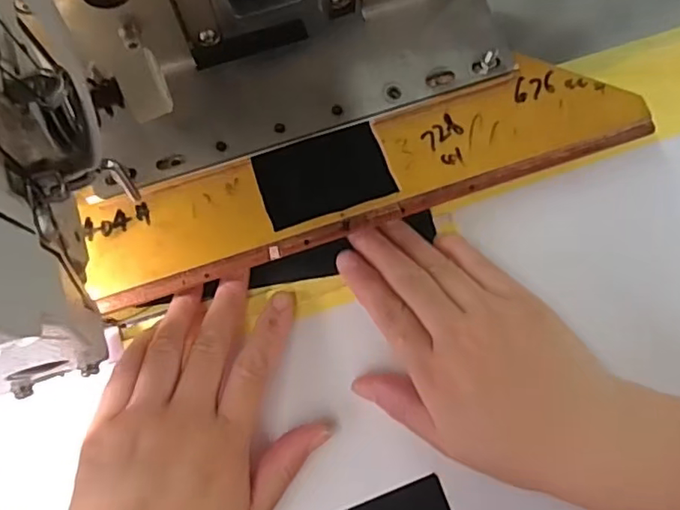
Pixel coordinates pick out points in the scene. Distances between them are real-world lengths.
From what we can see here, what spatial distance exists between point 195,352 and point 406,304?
102mm

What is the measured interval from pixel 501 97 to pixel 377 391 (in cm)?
16.4

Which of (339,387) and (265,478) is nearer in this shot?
(265,478)

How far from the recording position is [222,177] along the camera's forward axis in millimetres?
288

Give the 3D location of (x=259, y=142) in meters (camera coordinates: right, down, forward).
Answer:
(-0.040, -0.056, 0.288)

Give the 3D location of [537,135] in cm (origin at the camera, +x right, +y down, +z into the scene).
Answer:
(10.1, -6.2, 29.7)

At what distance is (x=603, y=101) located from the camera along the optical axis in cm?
30.0

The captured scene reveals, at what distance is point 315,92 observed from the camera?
29.3cm

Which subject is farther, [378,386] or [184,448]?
[378,386]

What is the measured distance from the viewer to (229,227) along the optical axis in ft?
0.942

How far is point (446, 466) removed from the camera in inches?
11.16

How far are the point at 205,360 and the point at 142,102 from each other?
0.447 ft

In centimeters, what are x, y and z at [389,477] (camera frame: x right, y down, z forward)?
(2.4, 10.9, 28.2)

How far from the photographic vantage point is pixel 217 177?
0.945 ft

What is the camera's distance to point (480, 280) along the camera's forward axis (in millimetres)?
271

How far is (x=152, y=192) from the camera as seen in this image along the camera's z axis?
0.285 meters

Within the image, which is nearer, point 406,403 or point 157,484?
point 157,484

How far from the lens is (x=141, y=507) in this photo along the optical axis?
0.774ft

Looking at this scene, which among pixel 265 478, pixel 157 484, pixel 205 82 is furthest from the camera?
pixel 205 82

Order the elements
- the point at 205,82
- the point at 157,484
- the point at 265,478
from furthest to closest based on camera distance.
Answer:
the point at 205,82
the point at 265,478
the point at 157,484

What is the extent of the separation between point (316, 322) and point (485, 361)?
0.295 ft

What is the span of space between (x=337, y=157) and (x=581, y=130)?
0.155 meters

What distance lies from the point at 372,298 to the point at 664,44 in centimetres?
23.9
